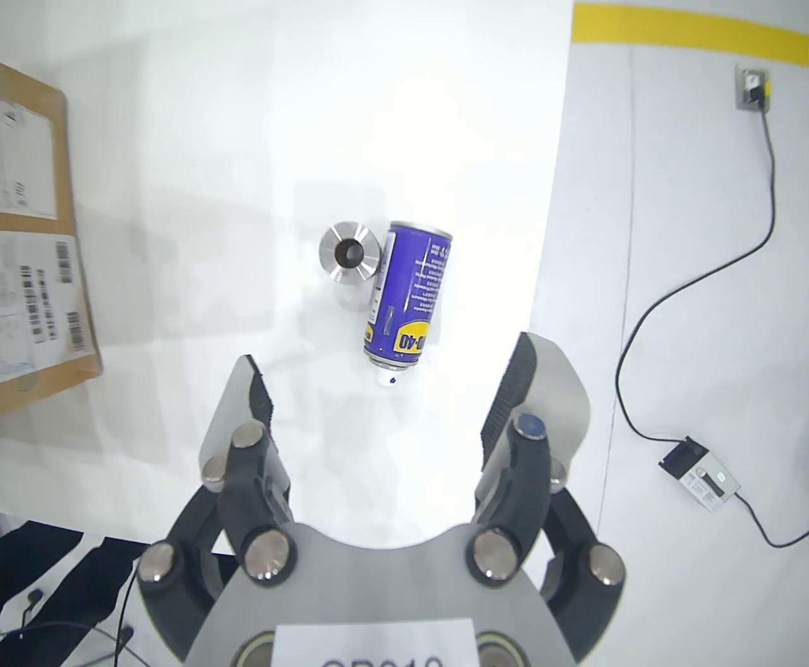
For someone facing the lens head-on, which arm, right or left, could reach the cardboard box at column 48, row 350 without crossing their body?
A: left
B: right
B
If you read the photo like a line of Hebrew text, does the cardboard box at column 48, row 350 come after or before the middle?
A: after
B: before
A
